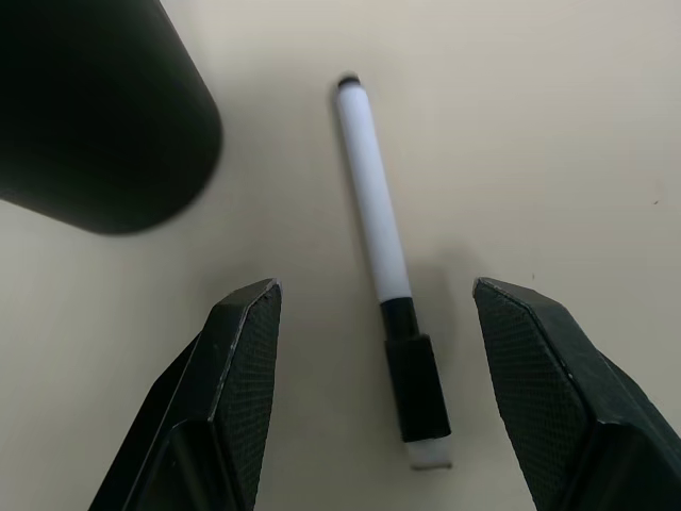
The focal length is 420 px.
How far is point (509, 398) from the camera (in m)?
0.08
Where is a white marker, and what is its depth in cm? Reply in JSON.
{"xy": [424, 423], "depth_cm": 9.7}
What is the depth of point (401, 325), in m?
0.11
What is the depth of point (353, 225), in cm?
12.0
